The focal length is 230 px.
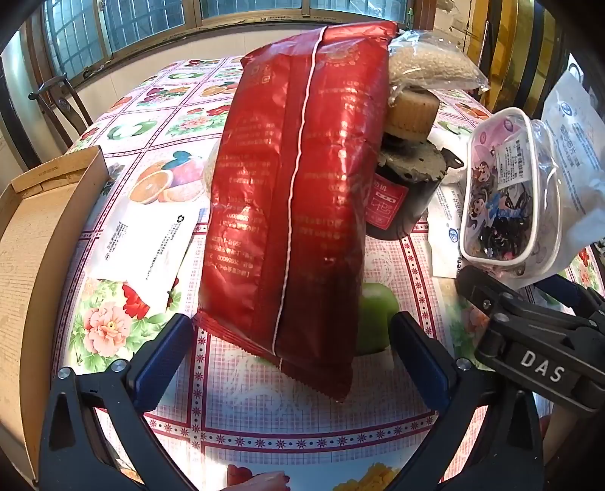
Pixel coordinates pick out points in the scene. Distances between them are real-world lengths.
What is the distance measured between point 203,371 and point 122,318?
6.3 cm

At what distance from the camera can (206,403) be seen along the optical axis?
0.287ft

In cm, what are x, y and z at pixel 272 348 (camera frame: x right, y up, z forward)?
(-0.7, -3.7, 8.0)

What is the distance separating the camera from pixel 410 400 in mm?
87

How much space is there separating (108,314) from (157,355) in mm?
76

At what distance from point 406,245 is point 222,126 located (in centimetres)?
21.6

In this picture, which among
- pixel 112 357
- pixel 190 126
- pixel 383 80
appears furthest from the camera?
pixel 190 126

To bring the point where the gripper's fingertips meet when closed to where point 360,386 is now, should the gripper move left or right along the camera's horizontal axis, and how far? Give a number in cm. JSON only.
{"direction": "right", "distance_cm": 3.3}

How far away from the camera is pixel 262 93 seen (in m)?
0.080

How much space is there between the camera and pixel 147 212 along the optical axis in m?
0.148

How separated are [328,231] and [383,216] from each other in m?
0.070

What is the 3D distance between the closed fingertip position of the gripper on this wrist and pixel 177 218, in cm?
9.6

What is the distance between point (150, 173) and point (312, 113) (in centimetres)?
18.3

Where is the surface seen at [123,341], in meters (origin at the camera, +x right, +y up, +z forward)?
(-0.098, -0.054, 0.101)

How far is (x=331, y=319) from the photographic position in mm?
70

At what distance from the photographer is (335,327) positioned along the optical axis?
0.071 meters

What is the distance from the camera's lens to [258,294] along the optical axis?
0.081 meters

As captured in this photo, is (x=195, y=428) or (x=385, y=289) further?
(x=385, y=289)

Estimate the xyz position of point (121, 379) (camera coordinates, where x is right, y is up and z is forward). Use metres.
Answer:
(-0.056, -0.044, 0.052)

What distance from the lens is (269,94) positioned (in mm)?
79

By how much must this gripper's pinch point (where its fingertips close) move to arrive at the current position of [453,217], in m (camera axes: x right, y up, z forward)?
(0.120, 0.057, 0.011)

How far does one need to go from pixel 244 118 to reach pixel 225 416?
5.22 inches

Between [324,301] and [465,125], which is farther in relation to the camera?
[465,125]

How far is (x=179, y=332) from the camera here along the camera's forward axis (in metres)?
0.091

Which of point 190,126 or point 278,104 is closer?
point 278,104

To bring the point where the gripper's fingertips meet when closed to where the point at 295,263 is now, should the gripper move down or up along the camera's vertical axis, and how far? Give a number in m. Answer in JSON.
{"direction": "up", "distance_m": 0.030}

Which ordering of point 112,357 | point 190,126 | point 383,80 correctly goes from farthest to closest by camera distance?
point 190,126, point 112,357, point 383,80
